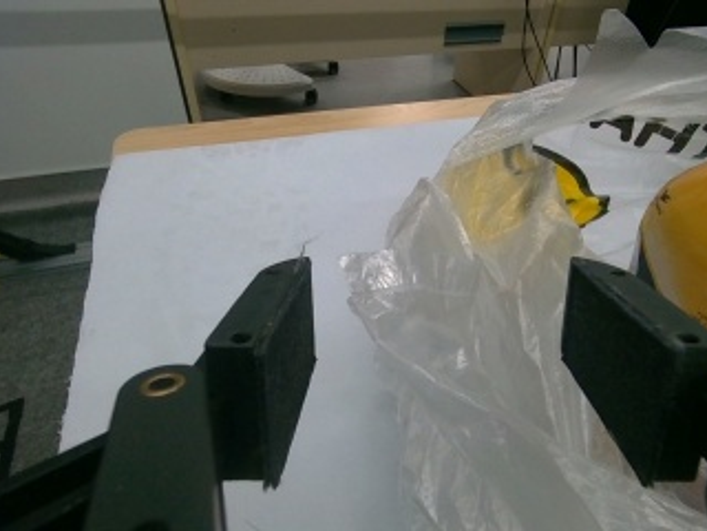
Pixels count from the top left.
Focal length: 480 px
the spot at x=301, y=56 depth value - 141 cm
the spot at x=204, y=224 depth - 35 cm
d_depth(the spot at x=38, y=175, the spot at x=575, y=297) - 128 cm
